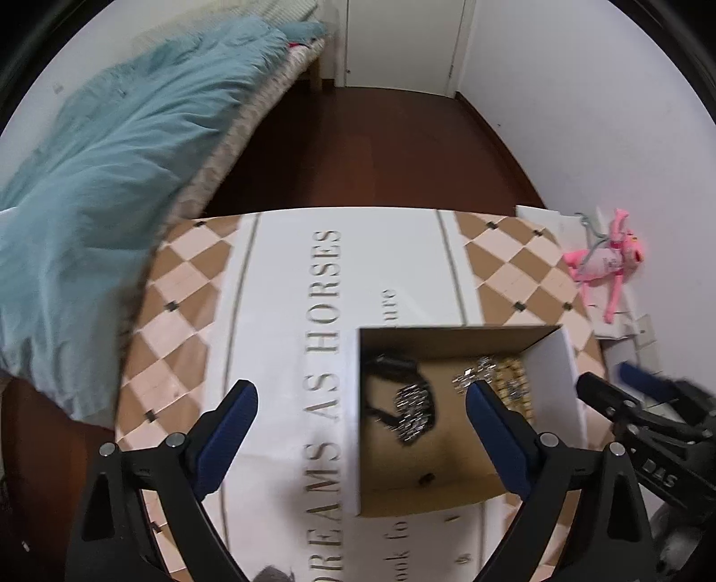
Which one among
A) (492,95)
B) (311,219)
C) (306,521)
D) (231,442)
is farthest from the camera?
(492,95)

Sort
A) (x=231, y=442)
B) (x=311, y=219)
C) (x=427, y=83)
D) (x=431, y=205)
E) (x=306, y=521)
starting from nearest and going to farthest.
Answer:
(x=231, y=442) < (x=306, y=521) < (x=311, y=219) < (x=431, y=205) < (x=427, y=83)

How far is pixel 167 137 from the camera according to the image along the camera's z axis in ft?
0.855

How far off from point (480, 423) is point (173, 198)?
1.434 feet

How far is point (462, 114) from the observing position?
1.465 m

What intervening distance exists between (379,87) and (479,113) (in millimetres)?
784

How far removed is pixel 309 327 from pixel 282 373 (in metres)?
0.048

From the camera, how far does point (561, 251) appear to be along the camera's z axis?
0.314 meters

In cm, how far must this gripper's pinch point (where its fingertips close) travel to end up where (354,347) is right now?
3.8

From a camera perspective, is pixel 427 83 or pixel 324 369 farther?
pixel 427 83

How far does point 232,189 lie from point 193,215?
0.729 meters

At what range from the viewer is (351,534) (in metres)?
0.163

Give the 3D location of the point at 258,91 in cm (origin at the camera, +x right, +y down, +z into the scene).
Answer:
(-27.3, -57.5, 53.9)

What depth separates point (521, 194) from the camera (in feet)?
3.512

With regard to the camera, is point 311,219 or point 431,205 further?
point 431,205

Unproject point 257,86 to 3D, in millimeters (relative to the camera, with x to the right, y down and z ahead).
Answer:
(-260, -559, 503)

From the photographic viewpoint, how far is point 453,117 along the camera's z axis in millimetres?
1422

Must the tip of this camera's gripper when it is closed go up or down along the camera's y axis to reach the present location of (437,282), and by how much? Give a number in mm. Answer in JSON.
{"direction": "up", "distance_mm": 57}

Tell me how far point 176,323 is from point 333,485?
21.6 centimetres

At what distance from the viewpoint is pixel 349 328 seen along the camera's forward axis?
248 mm

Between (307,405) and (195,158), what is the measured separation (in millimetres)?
397

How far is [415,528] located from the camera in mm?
167

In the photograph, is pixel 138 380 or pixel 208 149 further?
pixel 208 149

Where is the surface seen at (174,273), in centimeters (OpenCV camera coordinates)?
(-21.5, -3.6, 26.5)

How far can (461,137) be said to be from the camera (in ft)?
4.180

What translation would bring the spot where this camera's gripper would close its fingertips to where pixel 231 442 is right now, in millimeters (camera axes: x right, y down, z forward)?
(-46, 15, -49)

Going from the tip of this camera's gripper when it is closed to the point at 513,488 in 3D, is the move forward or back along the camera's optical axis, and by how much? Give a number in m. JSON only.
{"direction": "back", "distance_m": 0.068}
